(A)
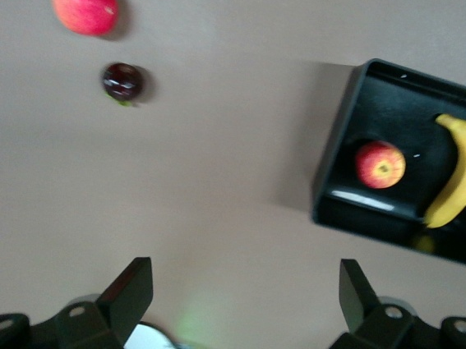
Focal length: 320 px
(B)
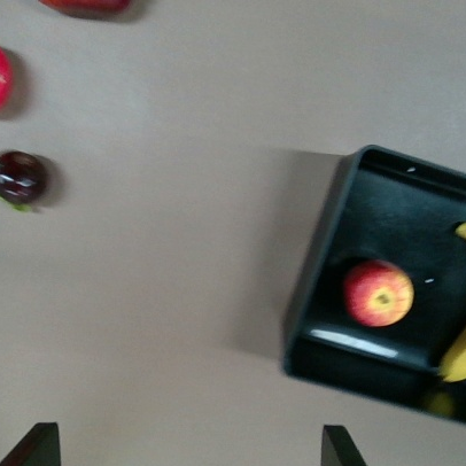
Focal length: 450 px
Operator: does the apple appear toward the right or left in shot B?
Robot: right
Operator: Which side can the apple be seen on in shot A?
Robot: right
